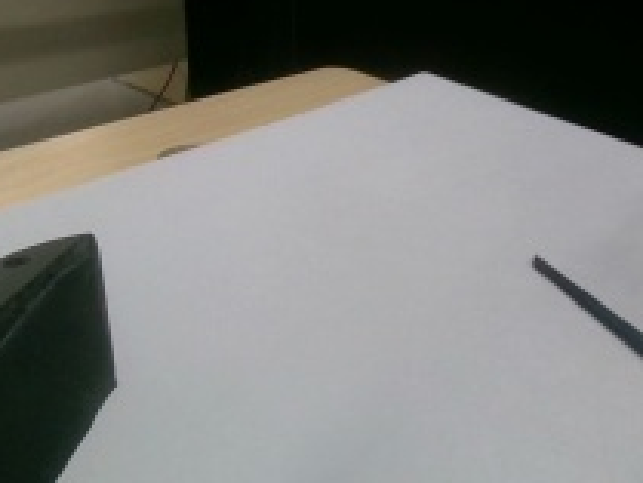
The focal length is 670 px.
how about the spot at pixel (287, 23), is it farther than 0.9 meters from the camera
Yes.
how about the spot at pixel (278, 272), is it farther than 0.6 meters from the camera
No.
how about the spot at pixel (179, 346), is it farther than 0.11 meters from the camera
Yes.
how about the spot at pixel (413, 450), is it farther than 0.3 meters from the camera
No.
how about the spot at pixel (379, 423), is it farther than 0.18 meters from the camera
Yes.
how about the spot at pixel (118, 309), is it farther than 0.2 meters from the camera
Yes.
